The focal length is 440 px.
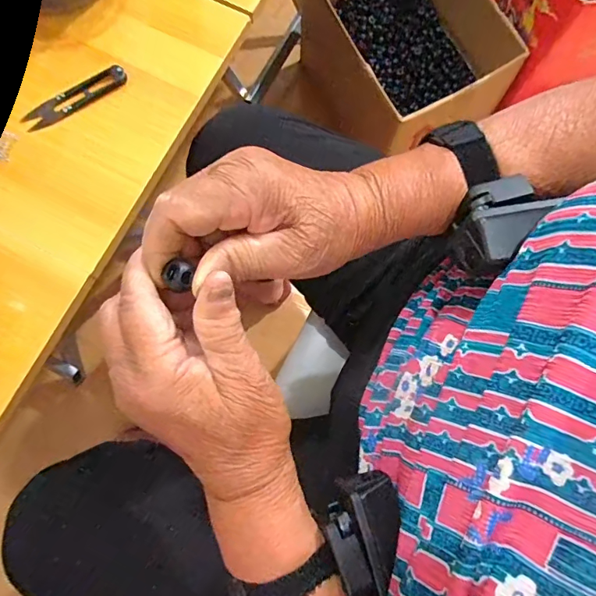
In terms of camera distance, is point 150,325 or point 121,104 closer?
point 150,325

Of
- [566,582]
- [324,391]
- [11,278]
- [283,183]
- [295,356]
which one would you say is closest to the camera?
[566,582]

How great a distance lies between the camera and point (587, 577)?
0.143m

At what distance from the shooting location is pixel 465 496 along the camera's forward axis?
0.621ft

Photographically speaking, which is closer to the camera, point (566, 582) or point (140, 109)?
point (566, 582)

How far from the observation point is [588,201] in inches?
8.06

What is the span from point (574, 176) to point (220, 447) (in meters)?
0.242

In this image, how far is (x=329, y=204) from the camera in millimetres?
229

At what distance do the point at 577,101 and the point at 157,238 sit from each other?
0.795 feet

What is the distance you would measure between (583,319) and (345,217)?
117 millimetres

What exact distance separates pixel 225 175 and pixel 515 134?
0.166 metres

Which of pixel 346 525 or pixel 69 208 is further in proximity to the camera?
pixel 69 208

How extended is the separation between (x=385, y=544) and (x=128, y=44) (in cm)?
47.5

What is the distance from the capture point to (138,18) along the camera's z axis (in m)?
0.440

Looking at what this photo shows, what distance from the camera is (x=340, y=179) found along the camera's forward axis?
0.245m

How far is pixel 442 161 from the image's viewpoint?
0.253m

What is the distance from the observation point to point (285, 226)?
225mm

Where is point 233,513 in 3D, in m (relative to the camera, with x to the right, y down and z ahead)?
(-0.033, 0.112, 0.230)

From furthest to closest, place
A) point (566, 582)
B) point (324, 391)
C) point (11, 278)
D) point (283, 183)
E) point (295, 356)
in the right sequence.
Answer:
point (295, 356), point (324, 391), point (11, 278), point (283, 183), point (566, 582)

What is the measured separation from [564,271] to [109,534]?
41.6 cm

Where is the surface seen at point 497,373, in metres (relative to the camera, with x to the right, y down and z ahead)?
(0.089, 0.033, 0.198)

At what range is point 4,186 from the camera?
39.8 centimetres

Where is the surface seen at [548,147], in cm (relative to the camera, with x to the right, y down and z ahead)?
(13.9, -8.4, 24.8)
